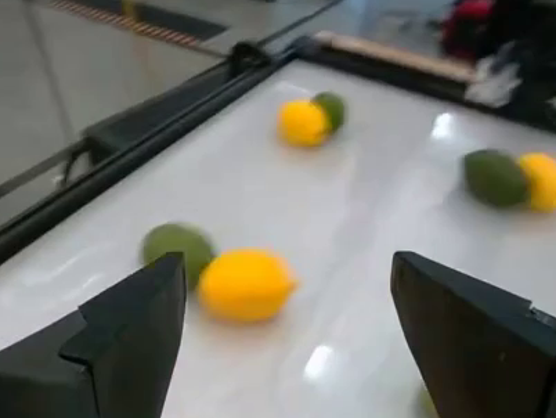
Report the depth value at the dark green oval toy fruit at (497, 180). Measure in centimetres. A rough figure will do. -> 46 centimetres
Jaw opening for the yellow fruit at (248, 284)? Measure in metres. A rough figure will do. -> 0.07 metres
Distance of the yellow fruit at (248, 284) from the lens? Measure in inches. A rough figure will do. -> 13 inches
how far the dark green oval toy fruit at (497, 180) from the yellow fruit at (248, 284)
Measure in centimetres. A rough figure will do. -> 30 centimetres
